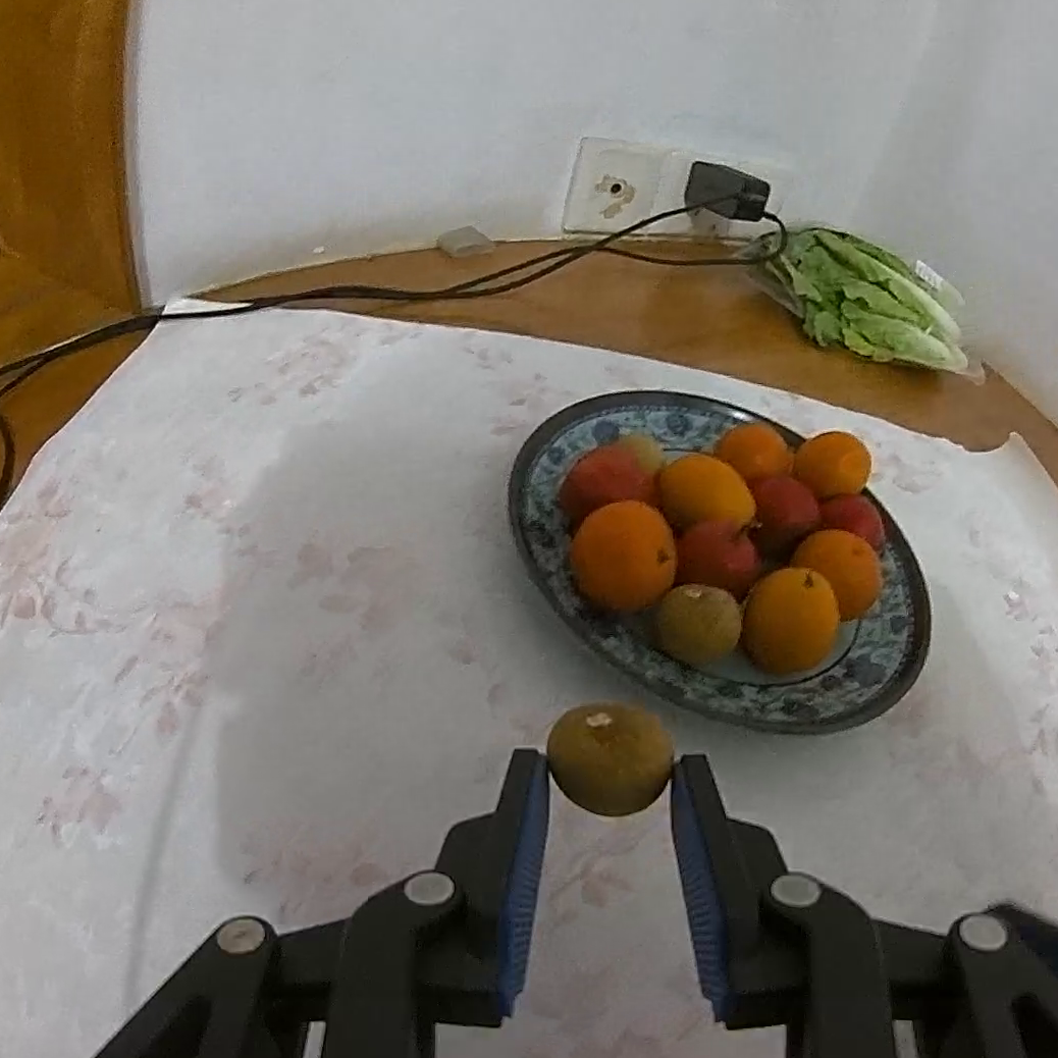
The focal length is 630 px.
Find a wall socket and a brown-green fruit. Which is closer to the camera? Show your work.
Wall socket: pixel (620, 182), depth ≈ 43.8 cm
Brown-green fruit: pixel (609, 752), depth ≈ 11.5 cm
Compare the depths: 11.5 < 43.8
Closer: brown-green fruit
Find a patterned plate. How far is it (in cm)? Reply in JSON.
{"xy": [875, 660], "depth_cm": 22.1}
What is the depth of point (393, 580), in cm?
20.3
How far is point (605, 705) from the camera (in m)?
0.123
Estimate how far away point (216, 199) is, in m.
0.271
